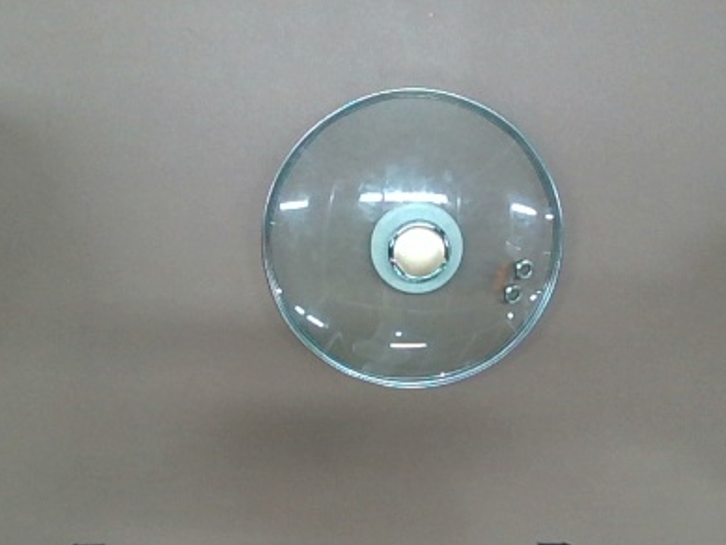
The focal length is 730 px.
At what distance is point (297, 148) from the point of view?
56.5 cm

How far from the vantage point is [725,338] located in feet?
1.939

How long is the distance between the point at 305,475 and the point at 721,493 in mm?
358

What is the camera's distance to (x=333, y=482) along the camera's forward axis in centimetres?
61.1

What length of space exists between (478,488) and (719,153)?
1.099 feet

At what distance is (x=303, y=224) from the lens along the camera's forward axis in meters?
0.577

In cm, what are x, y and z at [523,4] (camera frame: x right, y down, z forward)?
(12.2, -20.3, 55.0)

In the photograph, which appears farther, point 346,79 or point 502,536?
point 502,536

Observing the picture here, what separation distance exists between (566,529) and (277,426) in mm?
265

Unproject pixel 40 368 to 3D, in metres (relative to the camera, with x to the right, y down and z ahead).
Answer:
(-0.267, 0.080, 0.596)

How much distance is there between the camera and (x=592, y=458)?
0.607 meters

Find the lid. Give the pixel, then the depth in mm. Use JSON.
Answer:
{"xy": [346, 282], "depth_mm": 584}

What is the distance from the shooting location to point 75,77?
56.0 cm

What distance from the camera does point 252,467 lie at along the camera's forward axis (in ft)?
1.997

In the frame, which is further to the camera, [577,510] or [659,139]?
[577,510]

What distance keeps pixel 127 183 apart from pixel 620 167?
389 millimetres

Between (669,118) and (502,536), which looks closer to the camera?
(669,118)

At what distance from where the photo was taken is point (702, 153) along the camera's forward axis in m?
0.568
